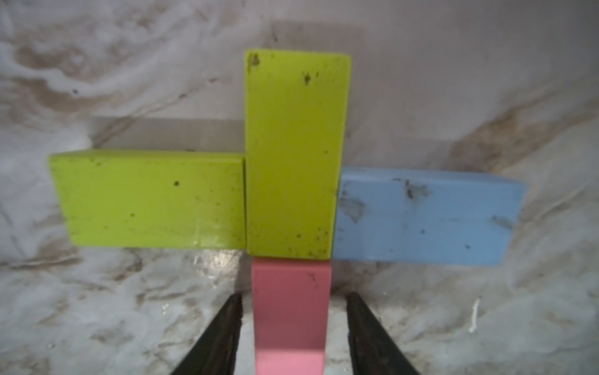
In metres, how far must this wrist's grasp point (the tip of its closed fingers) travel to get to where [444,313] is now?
0.069

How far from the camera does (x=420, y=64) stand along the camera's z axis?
70mm

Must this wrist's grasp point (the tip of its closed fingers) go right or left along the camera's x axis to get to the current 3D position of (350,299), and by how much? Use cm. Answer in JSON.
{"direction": "right", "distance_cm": 2.3}

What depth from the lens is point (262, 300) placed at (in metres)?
0.077

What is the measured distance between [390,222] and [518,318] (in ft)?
0.303

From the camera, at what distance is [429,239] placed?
7.1cm

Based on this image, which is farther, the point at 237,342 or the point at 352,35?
the point at 237,342

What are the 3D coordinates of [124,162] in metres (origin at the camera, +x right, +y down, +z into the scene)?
(-0.052, -0.007, 0.064)

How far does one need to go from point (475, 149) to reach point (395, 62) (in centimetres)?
4.3

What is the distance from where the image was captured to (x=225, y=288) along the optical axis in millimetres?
94

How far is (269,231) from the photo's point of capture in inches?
2.75

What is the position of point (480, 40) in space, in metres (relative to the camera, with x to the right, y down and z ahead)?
(0.060, -0.044, 0.068)

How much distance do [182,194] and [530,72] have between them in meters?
0.121

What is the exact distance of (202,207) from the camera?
2.68 inches

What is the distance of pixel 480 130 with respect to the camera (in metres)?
0.076

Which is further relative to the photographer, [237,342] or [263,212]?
[237,342]

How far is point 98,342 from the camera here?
103mm

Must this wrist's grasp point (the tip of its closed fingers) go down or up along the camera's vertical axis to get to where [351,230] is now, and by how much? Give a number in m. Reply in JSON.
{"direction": "up", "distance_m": 0.037}

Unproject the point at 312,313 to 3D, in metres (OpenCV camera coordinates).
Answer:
(0.006, 0.045, 0.079)

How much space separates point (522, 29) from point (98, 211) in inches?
5.82

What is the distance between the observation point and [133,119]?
7.5cm

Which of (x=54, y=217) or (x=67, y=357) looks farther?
(x=67, y=357)

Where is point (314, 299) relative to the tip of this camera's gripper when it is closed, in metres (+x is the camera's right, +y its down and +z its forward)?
(0.006, -0.012, -0.018)

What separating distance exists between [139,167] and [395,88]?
0.284 feet

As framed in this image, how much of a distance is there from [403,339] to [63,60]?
173 millimetres
